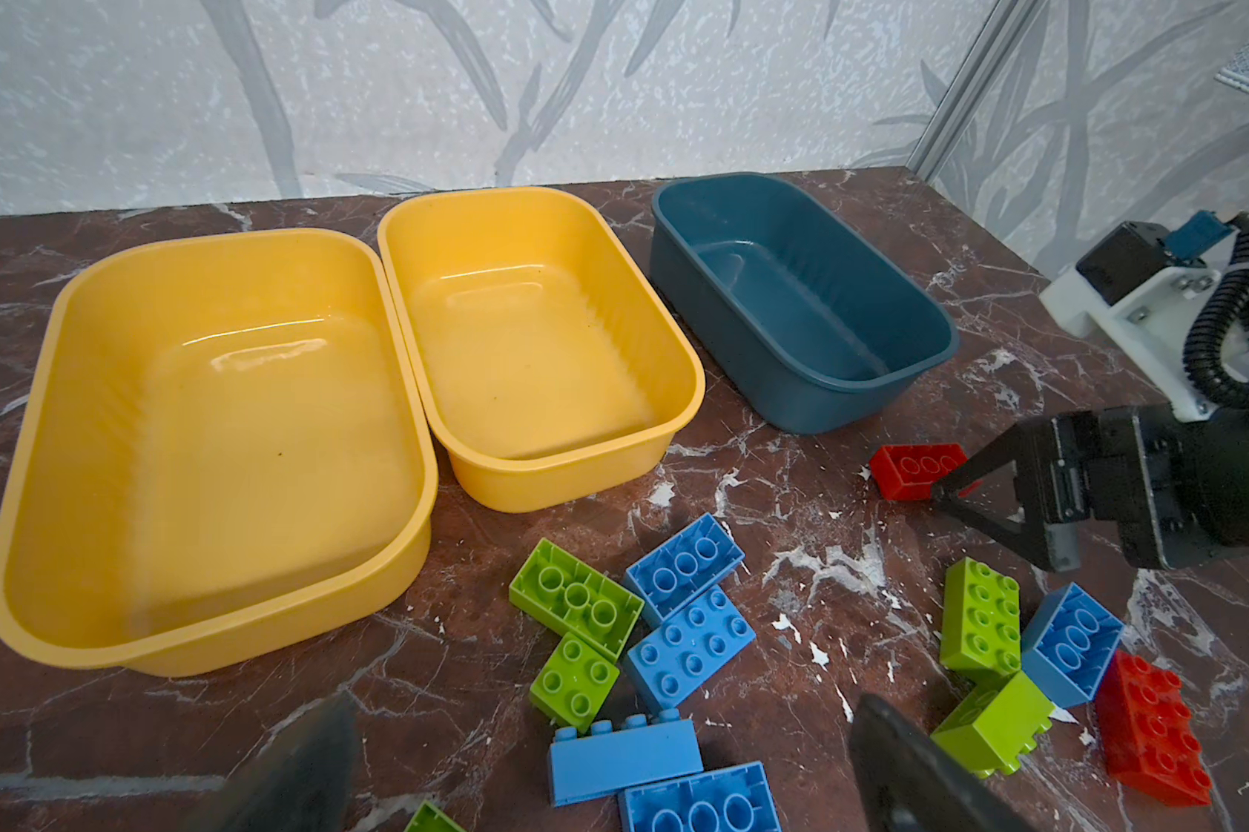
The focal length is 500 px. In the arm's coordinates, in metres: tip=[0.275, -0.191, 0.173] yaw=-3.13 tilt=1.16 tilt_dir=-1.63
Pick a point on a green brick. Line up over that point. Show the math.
Green brick: at (561, 591)
Spot straight below the gripper: (540, 821)
Error right in the image ≈ 0.004 m
Error up in the image ≈ 0.091 m
Image right, in the arm's axes = (cos(yaw), sin(yaw)) = (cos(-3.13), sin(-3.13)) = (-1.000, -0.012)
Image up, in the arm's axes = (-sin(yaw), cos(yaw)) = (0.012, -1.000)
Move = error right * image right + error up * image up = 0.004 * (-1.000, -0.012) + 0.091 * (0.012, -1.000) = (-0.003, -0.091) m
New position = tip + move = (0.275, -0.191) + (-0.003, -0.091) = (0.272, -0.282) m
Length of the move = sqrt((-0.003)^2 + (-0.091)^2) = 0.091 m
Already lined up (within 0.02 m)? 0.091 >= 0.02, so no
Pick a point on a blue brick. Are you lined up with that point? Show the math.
Blue brick: at (606, 761)
Spot straight below the gripper: (540, 821)
Error right in the image ≈ 0.024 m
Error up in the image ≈ 0.016 m
Image right, in the arm's axes = (cos(yaw), sin(yaw)) = (cos(-3.13), sin(-3.13)) = (-1.000, -0.012)
Image up, in the arm's axes = (-sin(yaw), cos(yaw)) = (0.012, -1.000)
Move = error right * image right + error up * image up = 0.024 * (-1.000, -0.012) + 0.016 * (0.012, -1.000) = (-0.024, -0.016) m
New position = tip + move = (0.275, -0.191) + (-0.024, -0.016) = (0.251, -0.207) m
Length of the move = sqrt((-0.024)^2 + (-0.016)^2) = 0.029 m
Lined up (within 0.02 m)? 0.029 >= 0.02, so no
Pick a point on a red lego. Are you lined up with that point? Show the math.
Red lego: at (1145, 718)
Spot straight below the gripper: (540, 821)
Error right in the image ≈ 0.314 m
Error up in the image ≈ 0.039 m
Image right, in the arm's axes = (cos(yaw), sin(yaw)) = (cos(-3.13), sin(-3.13)) = (-1.000, -0.012)
Image up, in the arm's axes = (-sin(yaw), cos(yaw)) = (0.012, -1.000)
Move = error right * image right + error up * image up = 0.314 * (-1.000, -0.012) + 0.039 * (0.012, -1.000) = (-0.314, -0.043) m
New position = tip + move = (0.275, -0.191) + (-0.314, -0.043) = (-0.039, -0.234) m
Length of the move = sqrt((-0.314)^2 + (-0.043)^2) = 0.317 m
Lined up (within 0.02 m)? 0.317 >= 0.02, so no
